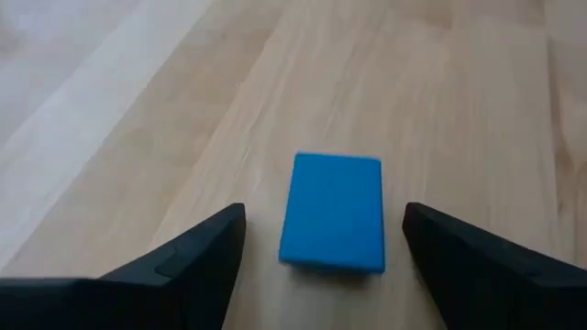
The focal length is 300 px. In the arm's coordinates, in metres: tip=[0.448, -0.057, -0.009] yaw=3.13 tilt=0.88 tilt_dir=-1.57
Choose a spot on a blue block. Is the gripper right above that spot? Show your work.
Blue block: pixel (332, 213)
Going straight down, the gripper lands at: (323, 220)
Offset right in the image ≈ 0.000 m
Offset up in the image ≈ -0.009 m, after correcting for the viewing angle (in raw pixels, the point is above the landing spot)
Image right, in the arm's axes = (cos(yaw), sin(yaw)) = (cos(3.13), sin(3.13)) = (-1.000, 0.012)
Image up, in the arm's axes = (-sin(yaw), cos(yaw)) = (-0.012, -1.000)
Move = offset right × image right + offset up × image up = 0.000 × (-1.000, 0.012) + (-0.009) × (-0.012, -1.000) = (0.000, 0.009) m
Target = tip + move = (0.448, -0.057) + (0.000, 0.009) = (0.448, -0.048) m
Distance to move = √(0.000² + 0.009²) = 0.009 m
Lined up (within 0.02 m)? 0.009 < 0.02, so yes
